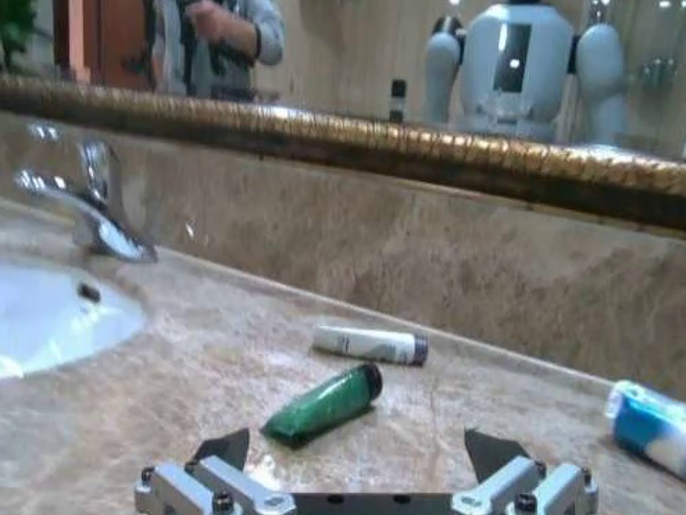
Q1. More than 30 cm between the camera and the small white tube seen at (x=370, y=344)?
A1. yes

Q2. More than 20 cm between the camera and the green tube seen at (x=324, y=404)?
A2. yes

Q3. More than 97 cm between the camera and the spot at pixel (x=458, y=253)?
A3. no

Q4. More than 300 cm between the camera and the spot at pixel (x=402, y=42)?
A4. no

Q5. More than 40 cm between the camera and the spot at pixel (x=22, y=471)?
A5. no

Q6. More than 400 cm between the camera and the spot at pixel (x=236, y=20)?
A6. no

